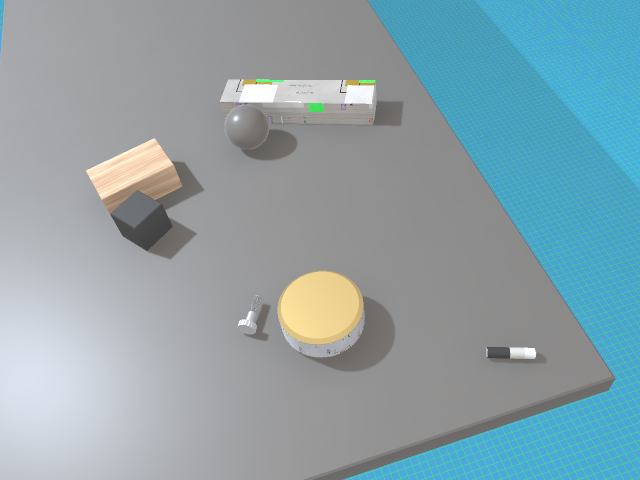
What depth does the camera see the battery at column 511, row 352 at? 57.9 cm
What depth does the camera see the ball at column 246, row 127 at? 76.1 cm
What depth does the camera see the box at column 305, row 100 at? 79.6 cm
What depth does the camera see the can at column 321, row 313 at? 59.8 cm
What depth does the camera see the point at column 143, row 148 at? 76.8 cm
